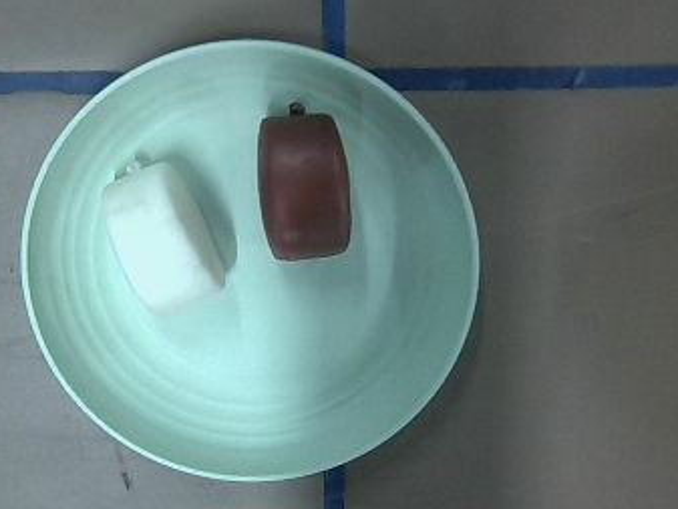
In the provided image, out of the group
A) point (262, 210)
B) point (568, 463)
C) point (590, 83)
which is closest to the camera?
point (262, 210)

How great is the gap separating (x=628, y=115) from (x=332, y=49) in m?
0.135

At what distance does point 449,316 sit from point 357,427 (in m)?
0.068

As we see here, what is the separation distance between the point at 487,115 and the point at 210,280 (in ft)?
0.474

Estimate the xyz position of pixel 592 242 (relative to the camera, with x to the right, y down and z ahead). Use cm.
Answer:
(11.5, -0.6, 44.3)

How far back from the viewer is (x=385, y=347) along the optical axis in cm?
43.9

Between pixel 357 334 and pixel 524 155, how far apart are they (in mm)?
111

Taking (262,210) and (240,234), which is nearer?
(262,210)

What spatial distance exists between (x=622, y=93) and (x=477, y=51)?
0.067 meters

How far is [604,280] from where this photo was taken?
1.468ft

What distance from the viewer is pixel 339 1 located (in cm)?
40.8

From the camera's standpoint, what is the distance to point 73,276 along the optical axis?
0.415 m

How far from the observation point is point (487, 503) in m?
0.471

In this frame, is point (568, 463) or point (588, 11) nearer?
point (588, 11)

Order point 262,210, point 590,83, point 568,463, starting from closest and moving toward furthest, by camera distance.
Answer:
point 262,210
point 590,83
point 568,463

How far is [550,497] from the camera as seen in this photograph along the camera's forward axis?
0.472 meters

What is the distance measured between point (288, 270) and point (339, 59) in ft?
0.334

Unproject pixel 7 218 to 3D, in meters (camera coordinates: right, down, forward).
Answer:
(-0.153, -0.017, 0.419)

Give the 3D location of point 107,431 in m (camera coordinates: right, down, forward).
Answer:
(-0.105, 0.081, 0.417)

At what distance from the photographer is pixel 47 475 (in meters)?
0.450

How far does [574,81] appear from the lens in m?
0.424

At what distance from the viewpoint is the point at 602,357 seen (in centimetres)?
45.6
